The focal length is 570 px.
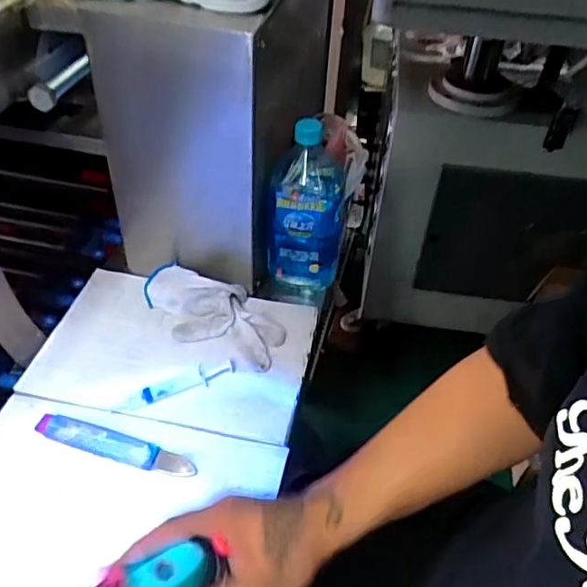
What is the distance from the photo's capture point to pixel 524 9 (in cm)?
80.7

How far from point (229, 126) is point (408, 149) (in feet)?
2.275

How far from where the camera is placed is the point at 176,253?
701 millimetres

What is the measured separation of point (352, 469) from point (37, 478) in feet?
1.004

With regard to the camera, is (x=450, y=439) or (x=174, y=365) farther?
(x=174, y=365)

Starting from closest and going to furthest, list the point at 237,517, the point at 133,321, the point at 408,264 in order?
the point at 237,517, the point at 133,321, the point at 408,264

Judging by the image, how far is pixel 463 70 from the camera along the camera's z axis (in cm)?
116.1

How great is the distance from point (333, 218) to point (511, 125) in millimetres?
631

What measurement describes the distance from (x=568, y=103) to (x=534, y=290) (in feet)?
1.513

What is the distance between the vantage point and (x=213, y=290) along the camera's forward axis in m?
0.670

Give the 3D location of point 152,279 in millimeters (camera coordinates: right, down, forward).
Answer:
(-171, -17, 688)

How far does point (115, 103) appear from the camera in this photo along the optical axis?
569 millimetres

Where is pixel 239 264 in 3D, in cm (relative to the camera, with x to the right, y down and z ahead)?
(-6.6, -3.5, 69.8)

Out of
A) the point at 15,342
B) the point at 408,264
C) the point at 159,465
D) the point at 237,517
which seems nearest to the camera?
the point at 237,517

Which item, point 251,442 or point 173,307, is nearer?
point 251,442

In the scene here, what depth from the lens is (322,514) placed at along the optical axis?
0.444 meters

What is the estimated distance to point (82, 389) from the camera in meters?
0.606

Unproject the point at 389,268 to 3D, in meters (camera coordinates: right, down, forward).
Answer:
(0.241, -0.063, 1.430)

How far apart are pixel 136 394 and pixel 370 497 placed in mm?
273

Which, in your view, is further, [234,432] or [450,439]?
[234,432]

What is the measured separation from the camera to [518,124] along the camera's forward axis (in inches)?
43.72

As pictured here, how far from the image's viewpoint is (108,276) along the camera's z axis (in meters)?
0.725

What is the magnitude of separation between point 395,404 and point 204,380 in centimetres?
97.4
